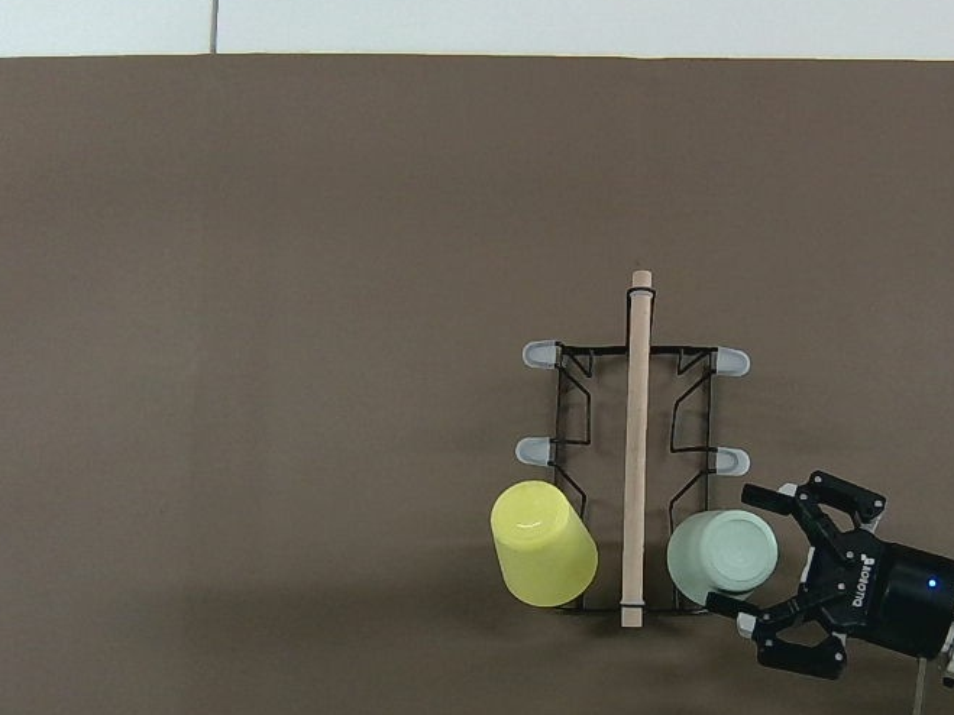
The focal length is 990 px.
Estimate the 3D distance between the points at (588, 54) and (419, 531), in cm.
45.8
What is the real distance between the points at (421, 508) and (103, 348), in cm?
31.8
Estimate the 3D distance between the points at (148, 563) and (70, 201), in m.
0.335
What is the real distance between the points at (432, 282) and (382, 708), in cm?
37.2
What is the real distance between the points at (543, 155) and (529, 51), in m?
0.098
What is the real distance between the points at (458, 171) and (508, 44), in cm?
12.8
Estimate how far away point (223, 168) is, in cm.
88.6
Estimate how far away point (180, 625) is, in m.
0.840
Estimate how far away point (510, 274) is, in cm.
87.9
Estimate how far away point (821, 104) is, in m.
0.893
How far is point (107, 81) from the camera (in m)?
0.896
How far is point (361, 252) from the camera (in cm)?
88.3
